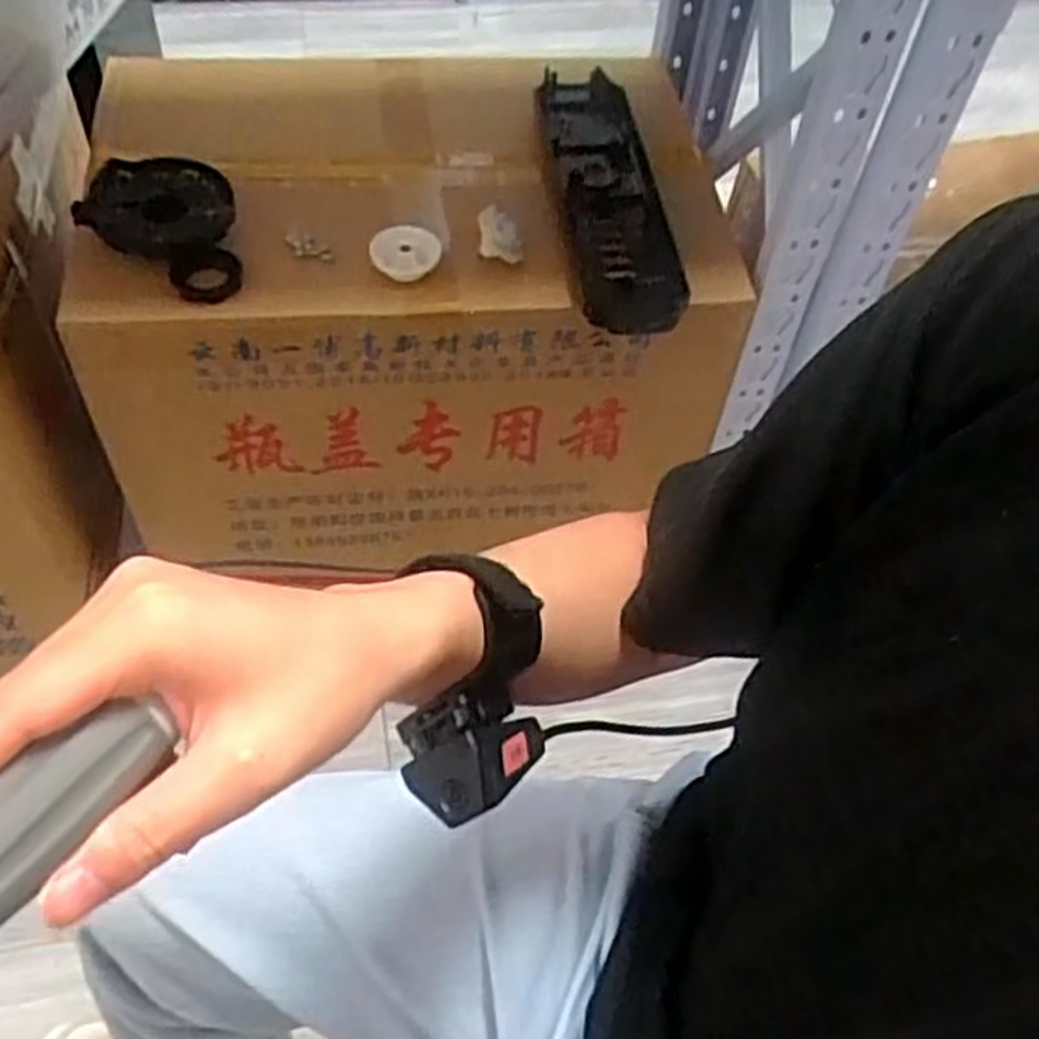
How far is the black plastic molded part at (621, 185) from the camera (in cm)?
89.8
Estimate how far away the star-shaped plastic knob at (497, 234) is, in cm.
84.1
